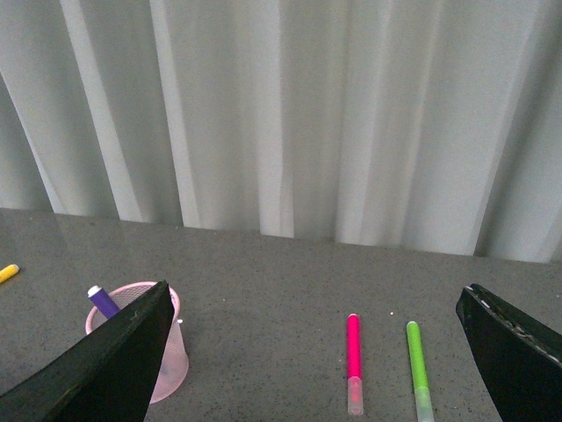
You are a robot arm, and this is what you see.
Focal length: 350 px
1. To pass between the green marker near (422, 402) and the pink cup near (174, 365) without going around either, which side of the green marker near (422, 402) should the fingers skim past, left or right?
left
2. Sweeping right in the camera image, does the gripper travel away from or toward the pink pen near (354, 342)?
toward
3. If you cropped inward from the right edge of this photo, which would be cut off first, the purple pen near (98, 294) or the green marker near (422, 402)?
the green marker
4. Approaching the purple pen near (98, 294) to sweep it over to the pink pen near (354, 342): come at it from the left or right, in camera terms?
left
